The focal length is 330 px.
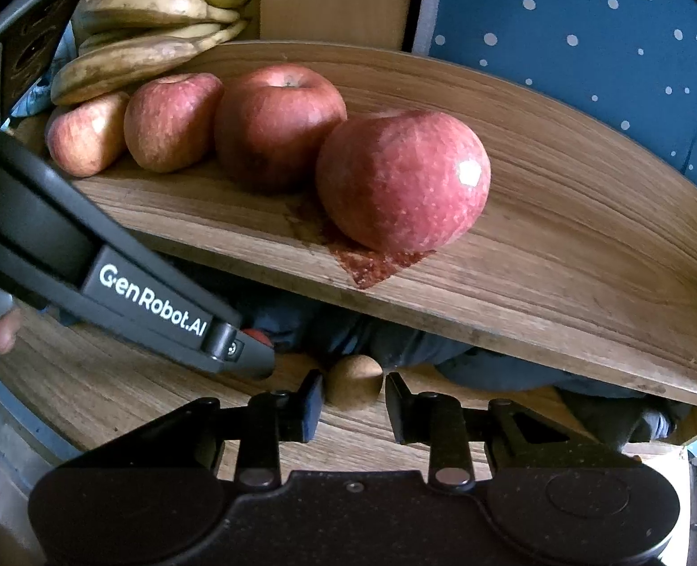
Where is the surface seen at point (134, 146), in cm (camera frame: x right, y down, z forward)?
(-11.8, -7.7, 14.5)

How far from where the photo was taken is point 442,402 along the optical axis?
0.09 meters

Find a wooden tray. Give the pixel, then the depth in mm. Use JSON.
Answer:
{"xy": [552, 207], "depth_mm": 168}

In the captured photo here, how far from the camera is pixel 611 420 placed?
0.14 meters

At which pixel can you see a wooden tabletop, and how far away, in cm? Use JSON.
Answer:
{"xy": [106, 385], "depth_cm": 14.7}

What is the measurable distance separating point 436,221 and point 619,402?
0.517 feet

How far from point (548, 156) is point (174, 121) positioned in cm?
19.8

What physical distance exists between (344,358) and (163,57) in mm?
187

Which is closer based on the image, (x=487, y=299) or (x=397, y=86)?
(x=487, y=299)

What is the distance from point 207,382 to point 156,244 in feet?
0.25

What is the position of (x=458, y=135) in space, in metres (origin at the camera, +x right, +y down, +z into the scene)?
(0.037, -0.051, 0.102)

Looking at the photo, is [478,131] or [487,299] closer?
[487,299]

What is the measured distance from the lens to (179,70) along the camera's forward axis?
0.17 metres

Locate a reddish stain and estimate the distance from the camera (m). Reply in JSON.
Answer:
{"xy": [369, 263], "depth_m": 0.133}

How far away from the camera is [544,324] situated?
120mm

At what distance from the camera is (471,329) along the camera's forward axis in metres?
0.12

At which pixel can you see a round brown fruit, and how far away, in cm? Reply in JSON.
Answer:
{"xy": [355, 382], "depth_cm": 14.8}

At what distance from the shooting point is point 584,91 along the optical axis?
12.7 centimetres

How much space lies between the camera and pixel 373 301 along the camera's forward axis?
0.411 ft

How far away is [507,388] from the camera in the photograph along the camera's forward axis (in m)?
0.16

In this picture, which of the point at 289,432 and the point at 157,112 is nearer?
the point at 289,432
